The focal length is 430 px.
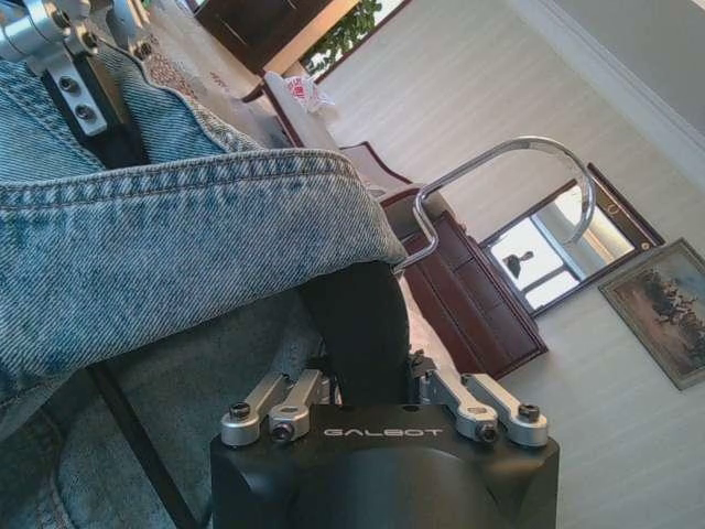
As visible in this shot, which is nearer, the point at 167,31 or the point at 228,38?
the point at 167,31

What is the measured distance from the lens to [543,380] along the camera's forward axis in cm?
305.5

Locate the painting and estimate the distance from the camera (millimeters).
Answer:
[660, 310], 2805 millimeters

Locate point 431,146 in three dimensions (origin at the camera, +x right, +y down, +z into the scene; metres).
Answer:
(0.719, -1.036, 3.686)

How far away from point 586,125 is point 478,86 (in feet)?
2.996

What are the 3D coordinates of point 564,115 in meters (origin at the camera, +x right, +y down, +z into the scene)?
(1.650, -1.153, 3.244)

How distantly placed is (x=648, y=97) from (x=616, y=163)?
0.500 meters

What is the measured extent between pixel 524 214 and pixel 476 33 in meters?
1.661

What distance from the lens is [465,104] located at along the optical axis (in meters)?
3.603

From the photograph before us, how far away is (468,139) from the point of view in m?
3.552

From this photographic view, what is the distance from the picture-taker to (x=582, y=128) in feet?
10.423

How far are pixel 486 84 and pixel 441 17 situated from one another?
0.824 meters

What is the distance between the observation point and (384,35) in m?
4.045

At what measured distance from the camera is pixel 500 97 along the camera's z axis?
11.426 ft

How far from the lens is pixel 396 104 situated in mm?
3895

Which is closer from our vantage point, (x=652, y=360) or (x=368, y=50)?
(x=652, y=360)

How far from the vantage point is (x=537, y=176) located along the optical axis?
3.269m

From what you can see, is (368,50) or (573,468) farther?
(368,50)
